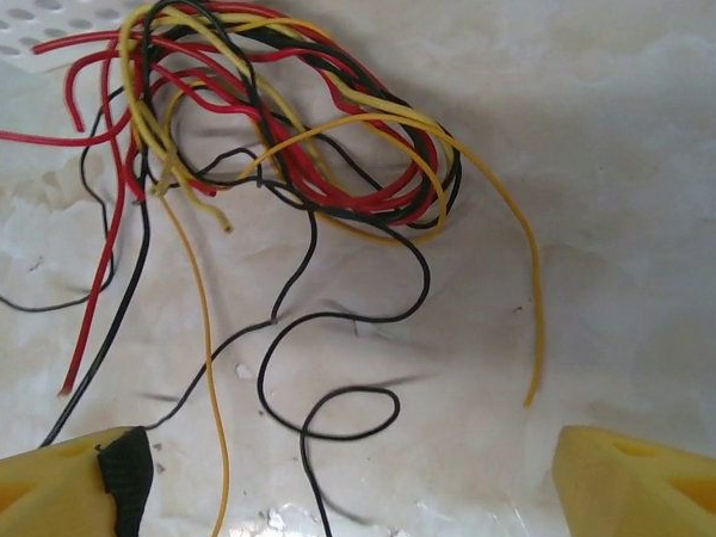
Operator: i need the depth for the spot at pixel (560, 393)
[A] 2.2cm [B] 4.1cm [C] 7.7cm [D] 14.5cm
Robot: D
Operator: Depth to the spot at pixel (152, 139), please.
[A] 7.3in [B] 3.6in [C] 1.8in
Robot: A
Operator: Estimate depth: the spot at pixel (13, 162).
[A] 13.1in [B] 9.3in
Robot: B
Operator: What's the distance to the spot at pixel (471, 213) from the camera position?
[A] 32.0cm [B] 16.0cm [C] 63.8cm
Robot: B
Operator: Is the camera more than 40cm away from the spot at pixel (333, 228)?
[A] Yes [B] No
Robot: B
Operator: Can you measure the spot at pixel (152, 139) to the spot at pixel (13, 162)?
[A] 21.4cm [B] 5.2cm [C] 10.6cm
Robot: C
